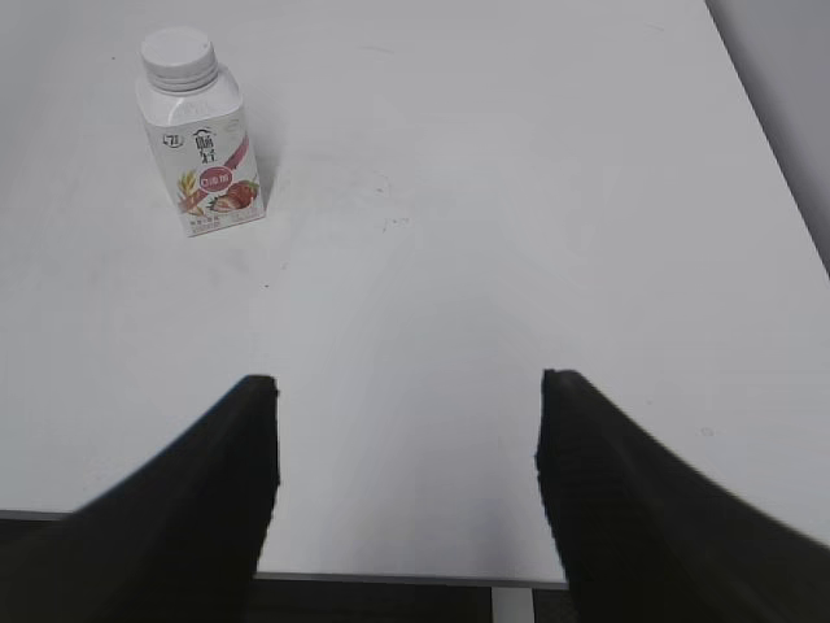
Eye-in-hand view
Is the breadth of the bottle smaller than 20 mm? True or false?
False
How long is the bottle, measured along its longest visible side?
131 mm
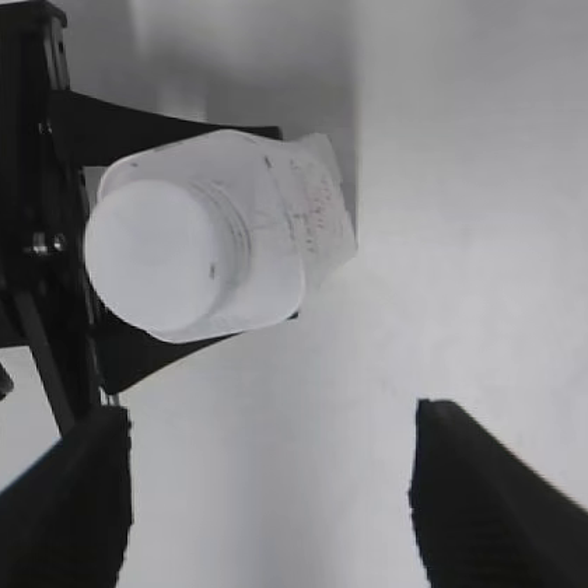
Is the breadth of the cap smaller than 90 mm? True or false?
True
